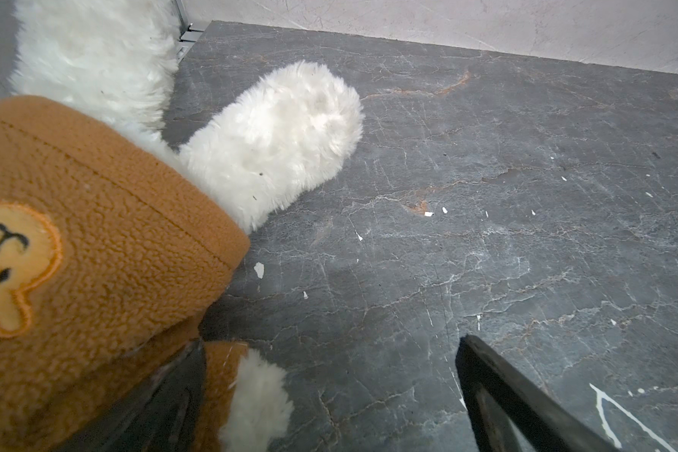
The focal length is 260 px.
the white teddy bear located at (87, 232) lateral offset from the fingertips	left 0.085 metres
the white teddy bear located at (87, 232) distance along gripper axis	0.016 metres
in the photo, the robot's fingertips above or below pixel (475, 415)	above
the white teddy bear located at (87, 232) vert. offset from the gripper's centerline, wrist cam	up 0.042 metres
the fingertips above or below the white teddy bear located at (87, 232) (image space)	below
